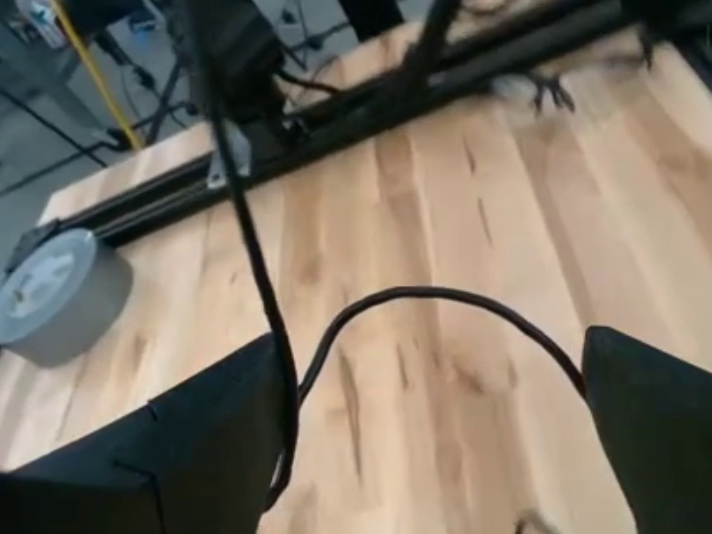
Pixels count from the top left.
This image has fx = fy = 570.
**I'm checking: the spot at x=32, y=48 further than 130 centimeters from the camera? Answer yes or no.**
yes

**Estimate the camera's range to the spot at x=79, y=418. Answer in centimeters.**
51.0

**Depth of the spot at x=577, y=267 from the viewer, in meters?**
0.364

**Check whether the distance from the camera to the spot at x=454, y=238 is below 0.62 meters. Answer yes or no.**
yes

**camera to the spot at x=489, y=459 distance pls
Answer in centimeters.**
31.9

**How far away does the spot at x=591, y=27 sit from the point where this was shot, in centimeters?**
47.4

